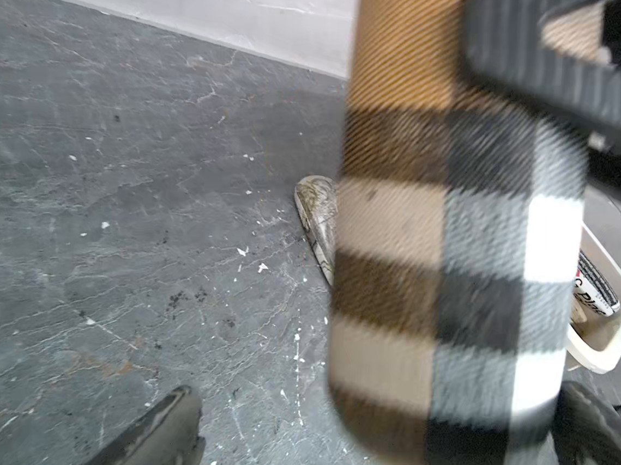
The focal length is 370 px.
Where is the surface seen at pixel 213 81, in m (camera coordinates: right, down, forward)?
(-0.123, -0.189, 0.506)

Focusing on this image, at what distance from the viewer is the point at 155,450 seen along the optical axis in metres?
0.086

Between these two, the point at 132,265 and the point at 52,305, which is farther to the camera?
the point at 132,265

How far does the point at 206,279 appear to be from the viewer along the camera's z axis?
0.347 m

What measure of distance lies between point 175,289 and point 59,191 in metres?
0.117

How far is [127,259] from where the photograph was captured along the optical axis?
1.078 feet

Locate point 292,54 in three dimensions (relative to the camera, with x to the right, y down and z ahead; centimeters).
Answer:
(-2.7, -29.7, 64.7)

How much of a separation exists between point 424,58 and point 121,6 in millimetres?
563

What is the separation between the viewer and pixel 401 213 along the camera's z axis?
0.074 metres

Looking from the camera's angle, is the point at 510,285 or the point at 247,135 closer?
the point at 510,285

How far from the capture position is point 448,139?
69 mm

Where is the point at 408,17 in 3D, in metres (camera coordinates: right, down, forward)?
(0.021, -0.043, 0.072)

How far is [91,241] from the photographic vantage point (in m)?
0.324

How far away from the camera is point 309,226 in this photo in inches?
16.56

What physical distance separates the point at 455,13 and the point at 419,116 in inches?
0.80

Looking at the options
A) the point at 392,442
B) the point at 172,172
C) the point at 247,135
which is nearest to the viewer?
the point at 392,442

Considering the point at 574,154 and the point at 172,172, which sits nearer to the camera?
the point at 574,154

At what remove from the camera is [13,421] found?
25.1cm

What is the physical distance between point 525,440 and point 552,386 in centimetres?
1.2

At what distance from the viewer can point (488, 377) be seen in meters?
0.071

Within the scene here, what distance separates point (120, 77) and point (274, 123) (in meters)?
0.178

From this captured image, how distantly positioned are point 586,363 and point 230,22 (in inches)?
23.85

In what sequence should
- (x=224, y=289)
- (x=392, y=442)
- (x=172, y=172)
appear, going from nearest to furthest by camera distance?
1. (x=392, y=442)
2. (x=224, y=289)
3. (x=172, y=172)
